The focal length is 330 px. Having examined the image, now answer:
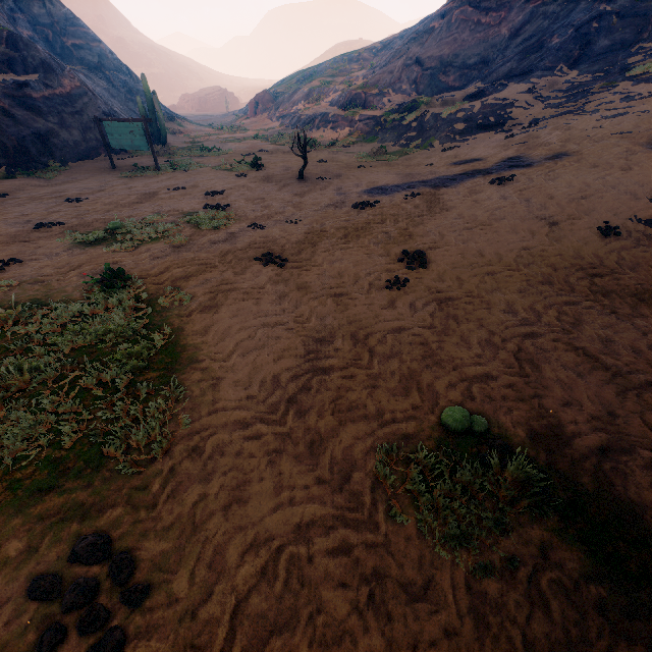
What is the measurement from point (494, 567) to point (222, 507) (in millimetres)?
2273

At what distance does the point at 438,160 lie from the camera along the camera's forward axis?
1405 centimetres

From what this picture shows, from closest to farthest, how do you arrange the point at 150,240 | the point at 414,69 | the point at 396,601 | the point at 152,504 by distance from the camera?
the point at 396,601
the point at 152,504
the point at 150,240
the point at 414,69

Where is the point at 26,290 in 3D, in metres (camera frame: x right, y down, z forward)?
(-5.63, -0.66, 6.14)

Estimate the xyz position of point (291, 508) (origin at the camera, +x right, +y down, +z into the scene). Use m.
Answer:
(-0.30, 1.62, 2.89)

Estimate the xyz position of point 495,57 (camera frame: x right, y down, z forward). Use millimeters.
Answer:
(11488, -18180, 22078)

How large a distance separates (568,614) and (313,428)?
2.43 m

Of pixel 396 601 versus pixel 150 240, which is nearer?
pixel 396 601

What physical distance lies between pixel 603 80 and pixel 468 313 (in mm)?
16700

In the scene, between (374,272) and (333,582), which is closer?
(333,582)

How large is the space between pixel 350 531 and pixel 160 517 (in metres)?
1.67

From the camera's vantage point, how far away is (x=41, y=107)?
1673 centimetres

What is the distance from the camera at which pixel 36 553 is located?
2645 mm

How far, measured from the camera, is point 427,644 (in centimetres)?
217

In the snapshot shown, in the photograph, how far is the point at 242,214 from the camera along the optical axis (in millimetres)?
9836

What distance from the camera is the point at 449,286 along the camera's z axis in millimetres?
6141

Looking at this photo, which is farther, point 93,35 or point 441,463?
point 93,35

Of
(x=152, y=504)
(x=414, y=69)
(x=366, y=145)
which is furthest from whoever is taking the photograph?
(x=414, y=69)

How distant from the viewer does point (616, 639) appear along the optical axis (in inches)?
85.7

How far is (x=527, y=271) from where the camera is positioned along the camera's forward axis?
6.42 m

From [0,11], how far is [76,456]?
3788 cm

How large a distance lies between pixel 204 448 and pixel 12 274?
6.60 m

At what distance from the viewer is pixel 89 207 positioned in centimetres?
1064
